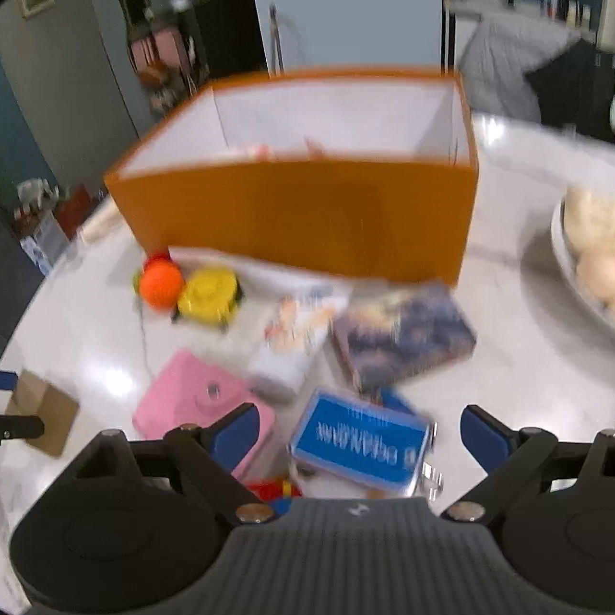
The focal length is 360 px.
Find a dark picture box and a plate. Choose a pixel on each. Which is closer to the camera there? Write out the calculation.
Dark picture box: pixel (401, 336), depth ~ 24.0 cm
Plate: pixel (560, 240), depth ~ 26.7 cm
Comparison: 24.0 < 26.7
Closer: dark picture box
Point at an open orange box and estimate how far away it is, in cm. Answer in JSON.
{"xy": [296, 211], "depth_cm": 24.0}
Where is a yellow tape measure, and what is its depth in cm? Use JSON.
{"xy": [209, 293], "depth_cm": 27.7}
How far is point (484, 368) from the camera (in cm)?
24.8
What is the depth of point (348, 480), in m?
0.151
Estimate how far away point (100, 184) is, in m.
1.796
